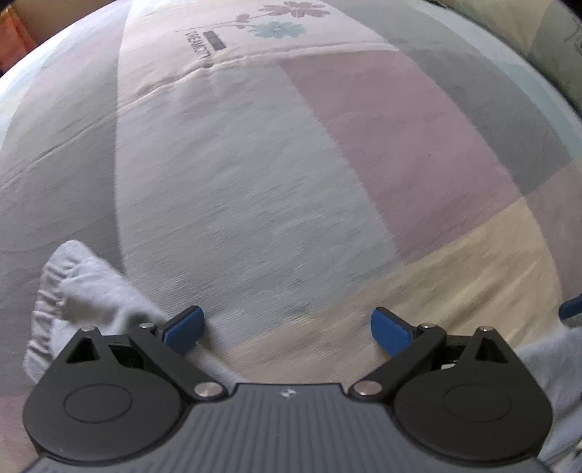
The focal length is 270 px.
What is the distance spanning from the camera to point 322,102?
0.699ft

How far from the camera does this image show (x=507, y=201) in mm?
186

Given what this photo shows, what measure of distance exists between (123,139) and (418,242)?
0.256 m

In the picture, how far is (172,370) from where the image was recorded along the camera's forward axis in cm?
6.7

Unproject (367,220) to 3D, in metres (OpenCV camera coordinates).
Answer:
(0.052, -0.018, 0.174)

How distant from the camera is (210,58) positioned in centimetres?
24.1

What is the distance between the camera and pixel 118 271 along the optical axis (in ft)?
0.522

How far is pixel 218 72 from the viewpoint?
22.9 centimetres

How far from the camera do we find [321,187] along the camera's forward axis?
182 mm

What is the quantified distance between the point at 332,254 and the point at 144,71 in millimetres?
299

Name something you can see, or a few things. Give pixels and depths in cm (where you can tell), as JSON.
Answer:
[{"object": "big bed", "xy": [276, 203], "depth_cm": 17.7}, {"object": "pillow", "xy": [546, 32]}, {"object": "grey garment", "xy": [73, 284], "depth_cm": 12.4}]

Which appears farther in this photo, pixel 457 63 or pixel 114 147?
pixel 457 63

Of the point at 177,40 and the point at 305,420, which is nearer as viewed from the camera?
the point at 305,420

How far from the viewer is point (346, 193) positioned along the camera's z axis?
181 millimetres

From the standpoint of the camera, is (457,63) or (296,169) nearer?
(296,169)

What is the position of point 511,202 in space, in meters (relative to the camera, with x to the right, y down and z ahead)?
(0.206, -0.042, 0.186)

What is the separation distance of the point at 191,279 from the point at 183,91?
0.185 m

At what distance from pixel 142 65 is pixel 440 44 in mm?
433
